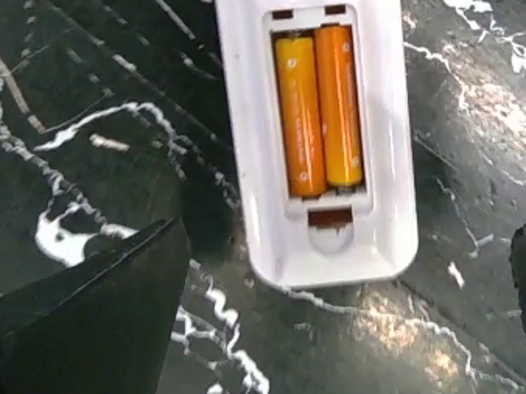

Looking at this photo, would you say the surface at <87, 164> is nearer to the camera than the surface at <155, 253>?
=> no
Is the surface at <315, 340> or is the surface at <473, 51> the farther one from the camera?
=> the surface at <315, 340>
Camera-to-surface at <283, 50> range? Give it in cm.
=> 15.7 centimeters
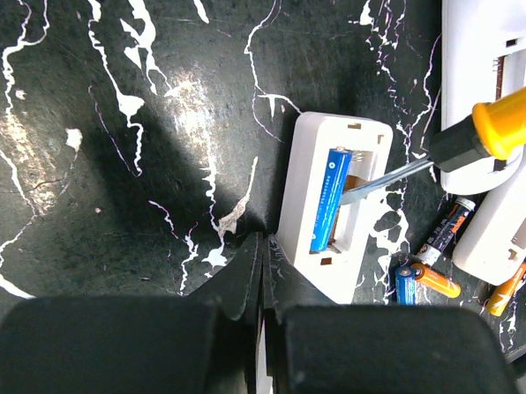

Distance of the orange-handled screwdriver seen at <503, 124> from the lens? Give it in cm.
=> 9.6 centimeters
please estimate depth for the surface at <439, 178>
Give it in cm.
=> 18.4 centimeters
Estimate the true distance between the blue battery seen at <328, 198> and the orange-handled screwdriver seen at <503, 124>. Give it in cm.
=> 6.1 centimeters
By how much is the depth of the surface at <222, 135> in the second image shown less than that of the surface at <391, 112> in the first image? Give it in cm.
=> 2.9 centimeters
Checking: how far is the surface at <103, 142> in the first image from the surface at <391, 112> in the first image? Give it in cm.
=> 8.7 centimeters
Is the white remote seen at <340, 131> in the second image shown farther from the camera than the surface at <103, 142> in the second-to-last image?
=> no
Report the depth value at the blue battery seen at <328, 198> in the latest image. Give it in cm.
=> 13.4 centimeters
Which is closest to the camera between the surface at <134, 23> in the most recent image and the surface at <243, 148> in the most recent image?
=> the surface at <134, 23> in the most recent image
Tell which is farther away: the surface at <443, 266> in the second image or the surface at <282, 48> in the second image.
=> the surface at <443, 266> in the second image
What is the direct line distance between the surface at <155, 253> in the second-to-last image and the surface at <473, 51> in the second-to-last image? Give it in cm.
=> 10.7 centimeters
